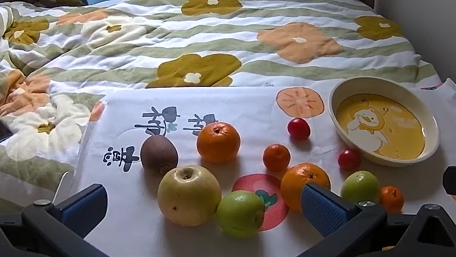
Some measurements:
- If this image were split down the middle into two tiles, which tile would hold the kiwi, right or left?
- Left.
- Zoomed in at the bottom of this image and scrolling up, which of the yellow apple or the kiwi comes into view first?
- The yellow apple.
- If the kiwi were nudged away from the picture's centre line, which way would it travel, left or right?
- Left.
